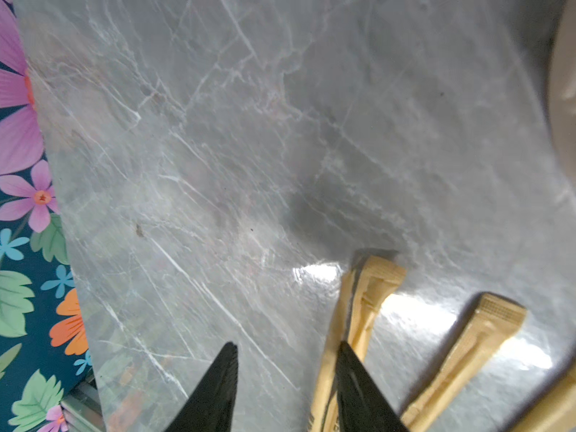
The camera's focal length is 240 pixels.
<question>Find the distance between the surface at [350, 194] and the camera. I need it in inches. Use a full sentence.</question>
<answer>The camera is separated from the surface at [350, 194] by 3.8 inches.</answer>
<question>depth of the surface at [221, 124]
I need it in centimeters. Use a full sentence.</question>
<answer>From where the picture was taken, the surface at [221, 124] is about 10.8 centimeters away.</answer>
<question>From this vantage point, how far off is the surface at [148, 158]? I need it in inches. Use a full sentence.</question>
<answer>The estimated depth of the surface at [148, 158] from the camera is 5.1 inches.</answer>
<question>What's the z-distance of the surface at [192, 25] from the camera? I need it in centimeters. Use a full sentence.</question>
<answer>From the lens, the surface at [192, 25] is about 9.9 centimeters away.</answer>
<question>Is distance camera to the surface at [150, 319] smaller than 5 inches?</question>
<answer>no</answer>
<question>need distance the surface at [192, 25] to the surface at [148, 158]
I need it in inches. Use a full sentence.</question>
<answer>The Euclidean distance from the surface at [192, 25] to the surface at [148, 158] measures 2.5 inches.</answer>
